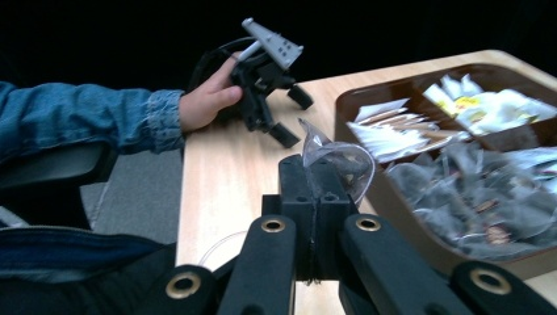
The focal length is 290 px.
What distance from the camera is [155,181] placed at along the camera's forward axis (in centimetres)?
126.4

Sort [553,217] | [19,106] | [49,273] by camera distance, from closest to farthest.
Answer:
[553,217]
[49,273]
[19,106]

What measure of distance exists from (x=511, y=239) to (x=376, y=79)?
35.0 centimetres

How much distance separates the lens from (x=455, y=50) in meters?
1.26

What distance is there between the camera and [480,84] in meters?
0.40

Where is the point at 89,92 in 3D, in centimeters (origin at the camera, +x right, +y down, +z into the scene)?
(-25.7, -8.8, 38.7)

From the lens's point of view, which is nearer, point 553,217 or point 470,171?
point 553,217

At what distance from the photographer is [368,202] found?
1.050 ft

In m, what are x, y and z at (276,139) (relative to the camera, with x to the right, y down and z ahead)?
(-0.002, -0.023, 0.385)

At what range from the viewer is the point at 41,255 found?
0.990 feet

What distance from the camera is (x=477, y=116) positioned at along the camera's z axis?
0.34m

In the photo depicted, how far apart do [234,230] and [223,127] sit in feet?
0.62

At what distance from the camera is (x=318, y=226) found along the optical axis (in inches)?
3.20

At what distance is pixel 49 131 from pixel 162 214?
2.727 feet

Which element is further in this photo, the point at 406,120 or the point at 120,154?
the point at 120,154

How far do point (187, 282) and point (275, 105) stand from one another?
43.6cm

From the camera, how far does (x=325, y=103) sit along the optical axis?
18.55 inches

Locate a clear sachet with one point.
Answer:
[338, 158]
